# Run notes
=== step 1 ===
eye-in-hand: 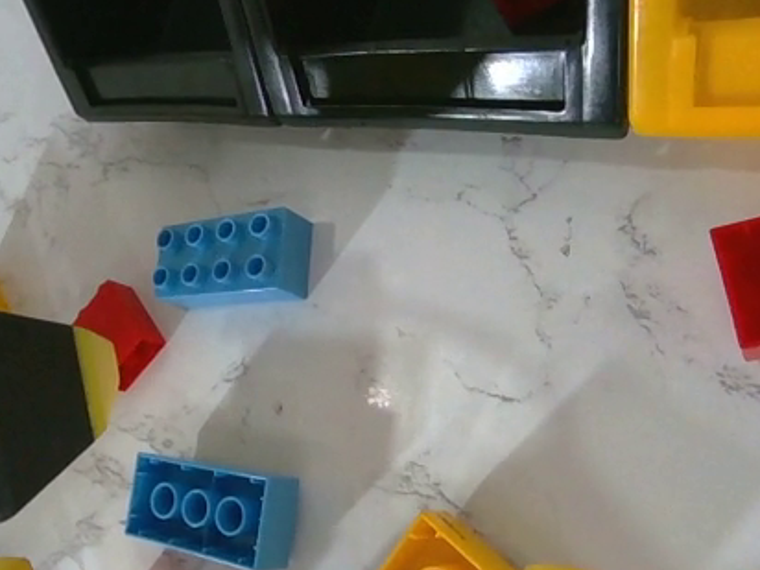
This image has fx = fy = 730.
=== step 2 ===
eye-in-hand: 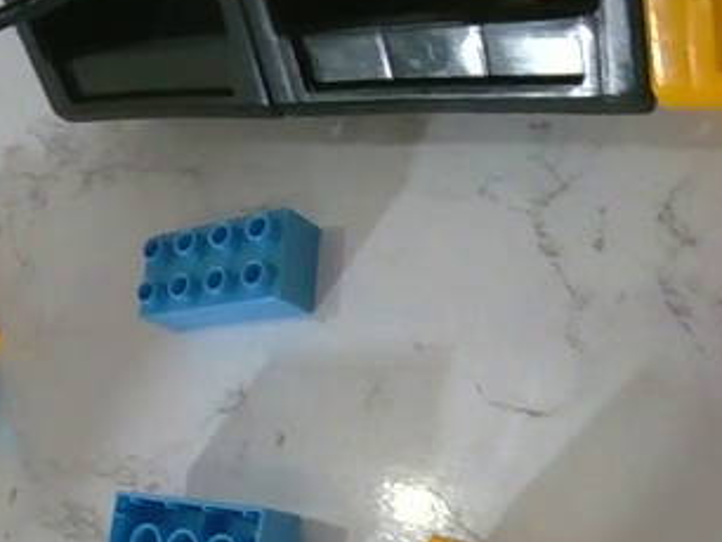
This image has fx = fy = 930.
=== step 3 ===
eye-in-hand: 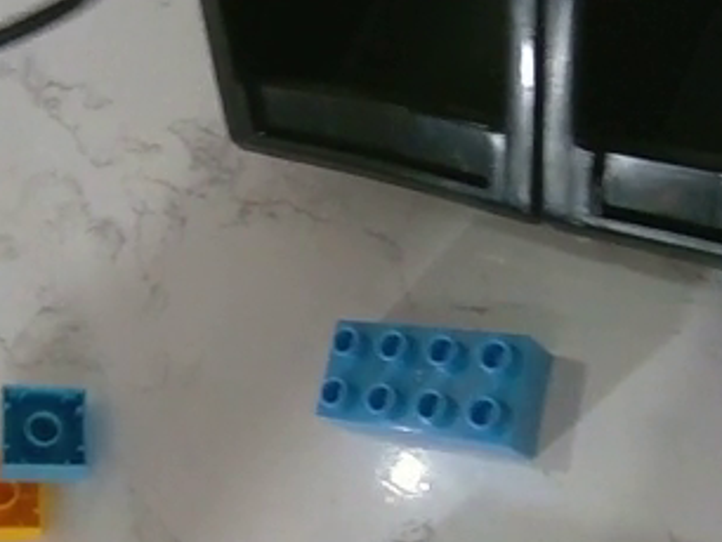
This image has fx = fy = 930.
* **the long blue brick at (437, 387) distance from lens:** 265 mm
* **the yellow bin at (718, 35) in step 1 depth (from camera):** 169 mm
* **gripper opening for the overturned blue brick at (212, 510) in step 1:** 32 mm
